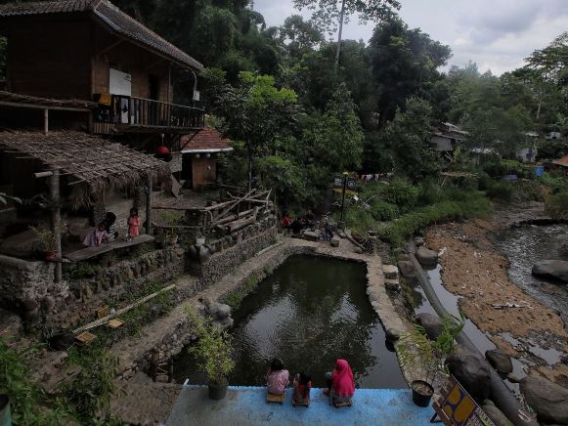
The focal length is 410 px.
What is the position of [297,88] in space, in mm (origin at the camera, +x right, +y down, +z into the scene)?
(1191, -10924, 35539)

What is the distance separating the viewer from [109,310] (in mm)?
11345

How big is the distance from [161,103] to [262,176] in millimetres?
9784

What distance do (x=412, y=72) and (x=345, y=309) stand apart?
28.8 metres

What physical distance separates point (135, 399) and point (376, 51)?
36541 mm

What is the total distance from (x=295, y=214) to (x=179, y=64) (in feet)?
39.3

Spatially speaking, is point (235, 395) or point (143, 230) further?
point (143, 230)

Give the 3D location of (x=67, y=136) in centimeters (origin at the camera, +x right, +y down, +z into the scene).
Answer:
(-653, -232, 1221)

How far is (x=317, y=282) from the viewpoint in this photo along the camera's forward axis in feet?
60.4

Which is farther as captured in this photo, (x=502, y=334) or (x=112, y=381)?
(x=502, y=334)

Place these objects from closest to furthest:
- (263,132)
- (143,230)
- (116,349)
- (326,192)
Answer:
(116,349), (143,230), (263,132), (326,192)

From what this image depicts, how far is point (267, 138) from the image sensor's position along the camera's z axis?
2240cm

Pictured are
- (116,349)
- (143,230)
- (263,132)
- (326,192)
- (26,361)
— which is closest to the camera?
(26,361)

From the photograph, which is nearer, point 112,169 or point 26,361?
point 26,361

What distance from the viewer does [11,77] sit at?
14361 millimetres

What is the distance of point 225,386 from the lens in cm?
916

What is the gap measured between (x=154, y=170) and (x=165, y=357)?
5664 millimetres

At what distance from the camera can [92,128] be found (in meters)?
13.6

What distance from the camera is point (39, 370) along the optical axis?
8733 millimetres

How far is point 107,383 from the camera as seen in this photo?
7.27 metres

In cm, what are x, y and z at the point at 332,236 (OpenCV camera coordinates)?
(277, 136, 2306)

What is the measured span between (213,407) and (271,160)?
17.5 m

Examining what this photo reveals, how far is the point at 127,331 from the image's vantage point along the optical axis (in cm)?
1144
